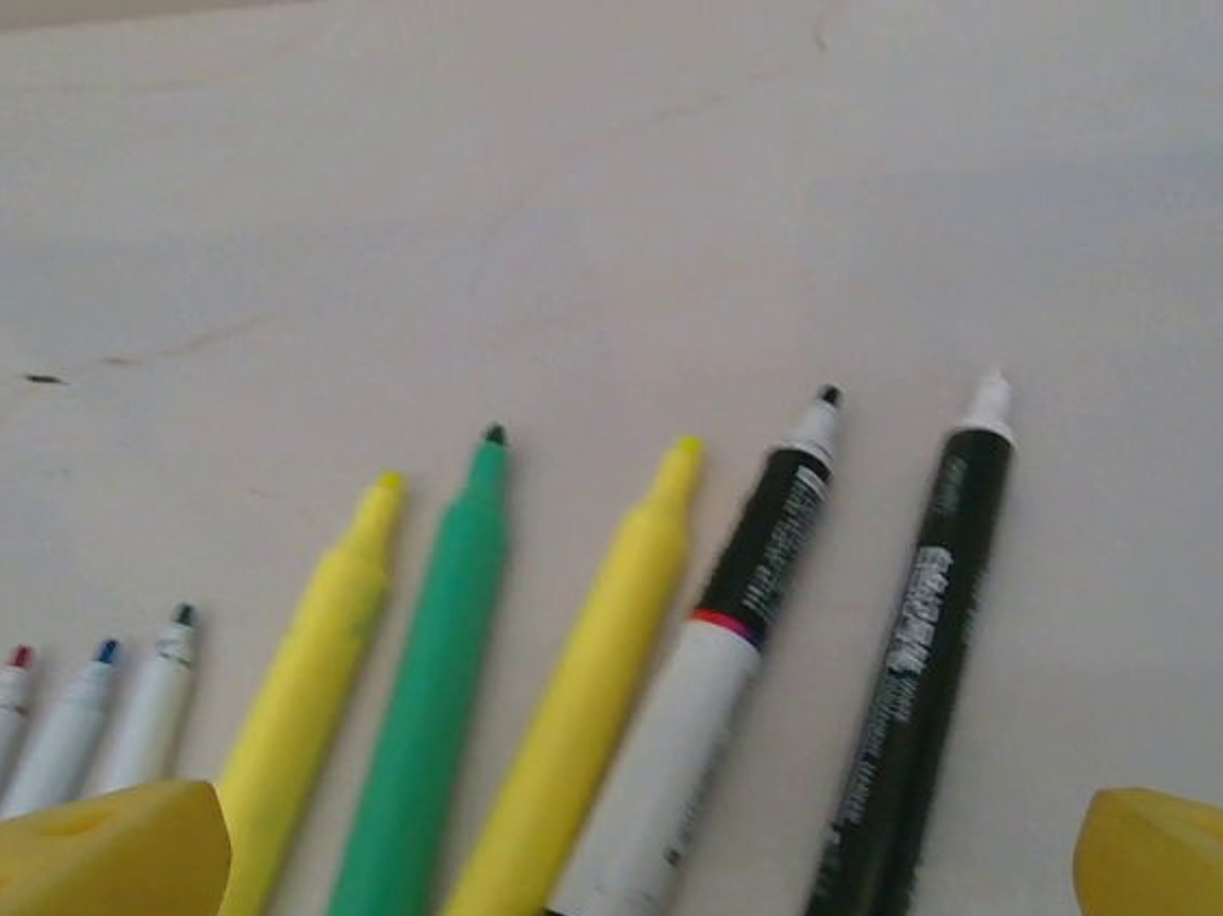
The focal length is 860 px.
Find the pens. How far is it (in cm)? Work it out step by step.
Pixel: (597, 740)
Edge pixels: (531, 723), (611, 759)
Span in pixels = sqrt((611 - 531)**2 + (759 - 723)**2) = 88 px
Real span ~ 1.5 cm
Distance = focal length * real span / span in pixels = 860 * 1.5 / 88 = 14.7 cm
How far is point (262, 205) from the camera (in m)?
0.28
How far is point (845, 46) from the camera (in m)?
0.29
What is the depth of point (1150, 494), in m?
0.17
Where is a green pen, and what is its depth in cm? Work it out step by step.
Pixel: (425, 721)
Edge pixels: (383, 722), (465, 745)
Span in pixels = sqrt((465 - 383)**2 + (745 - 722)**2) = 85 px
Real span ~ 1.5 cm
Distance = focal length * real span / span in pixels = 860 * 1.5 / 85 = 15.2 cm
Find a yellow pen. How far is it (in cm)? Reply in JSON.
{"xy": [305, 697], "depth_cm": 15.9}
